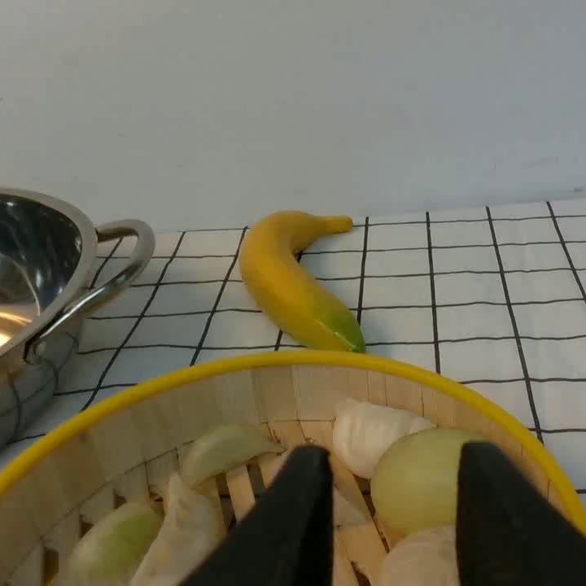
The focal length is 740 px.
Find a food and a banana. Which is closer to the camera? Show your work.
Food: at (415, 473), depth ~ 26.2 cm
Banana: at (296, 302), depth ~ 40.8 cm
Compare the depths: 26.2 < 40.8
Closer to the camera: food
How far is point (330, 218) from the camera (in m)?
0.55
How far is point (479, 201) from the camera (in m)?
0.57
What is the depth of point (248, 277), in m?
0.45
